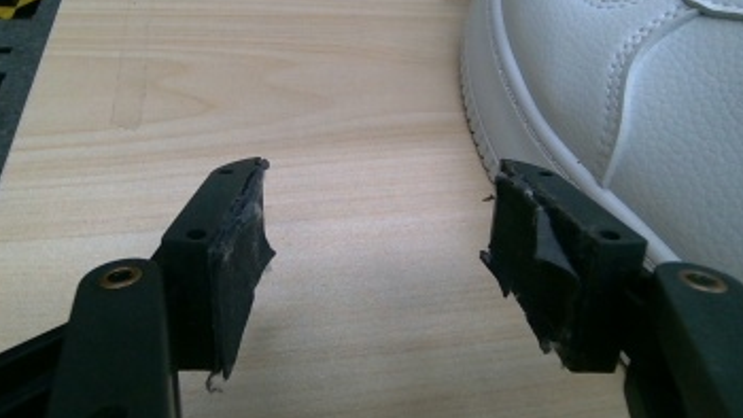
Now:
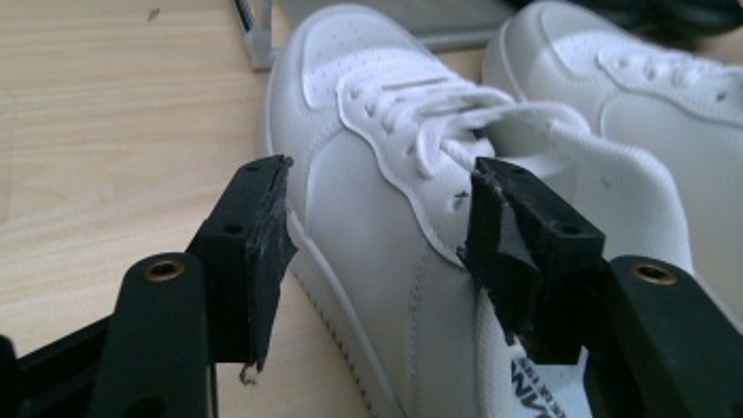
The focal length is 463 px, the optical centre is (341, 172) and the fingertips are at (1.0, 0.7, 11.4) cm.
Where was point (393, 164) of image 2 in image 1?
out of view
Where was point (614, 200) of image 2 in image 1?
out of view
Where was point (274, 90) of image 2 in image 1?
out of view
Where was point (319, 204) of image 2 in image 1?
[647, 131]
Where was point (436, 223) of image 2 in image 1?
out of view
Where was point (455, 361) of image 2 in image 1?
out of view
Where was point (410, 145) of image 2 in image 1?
out of view
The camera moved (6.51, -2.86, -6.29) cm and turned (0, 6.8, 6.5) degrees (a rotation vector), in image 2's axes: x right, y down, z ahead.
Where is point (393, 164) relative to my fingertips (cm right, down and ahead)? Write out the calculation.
Match in image 1: out of view, so can't triangulate
Depth ≈ 15.3 cm
Right of the camera = (x − centre x) × depth ÷ focal length = (393 − 341) × 15.3 ÷ 463 = 1.7 cm
Down from the camera = (y − centre y) × depth ÷ focal length = (164 − 172) × 15.3 ÷ 463 = -0.3 cm
Offset = (right, down, depth) − fingertips = (1.7, -0.3, 15.3) − (1.0, 0.7, 11.4) = (0.7, -1.0, 3.9) cm
Is that point where the fingertips would close? no
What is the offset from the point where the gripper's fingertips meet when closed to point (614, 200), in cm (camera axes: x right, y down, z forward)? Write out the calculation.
Match in image 1: out of view, so can't triangulate
Depth ≈ 13.8 cm
Right of the camera = (x − centre x) × depth ÷ focal length = (614 − 341) × 13.8 ÷ 463 = 8.1 cm
Down from the camera = (y − centre y) × depth ÷ focal length = (200 − 172) × 13.8 ÷ 463 = 0.8 cm
Offset = (right, down, depth) − fingertips = (8.1, 0.8, 13.8) − (1.0, 0.7, 11.4) = (7.1, 0.1, 2.4) cm
Is that point where the fingertips would close? no
